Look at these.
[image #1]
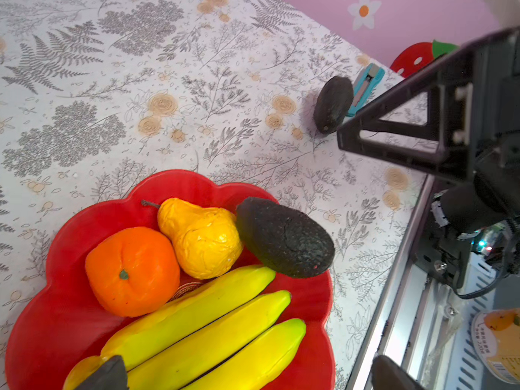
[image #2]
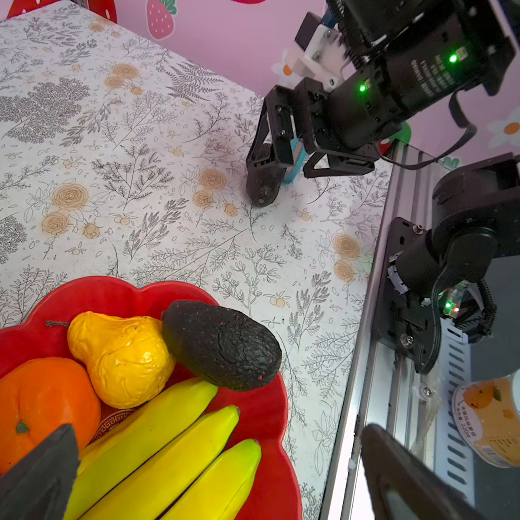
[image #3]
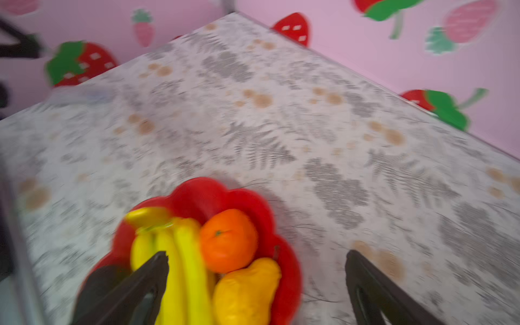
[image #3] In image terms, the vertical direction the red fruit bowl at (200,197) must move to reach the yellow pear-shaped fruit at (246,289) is down.
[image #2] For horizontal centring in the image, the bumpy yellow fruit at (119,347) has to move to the right.
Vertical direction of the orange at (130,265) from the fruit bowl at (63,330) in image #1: up
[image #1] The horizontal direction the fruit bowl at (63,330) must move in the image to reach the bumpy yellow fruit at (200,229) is right.
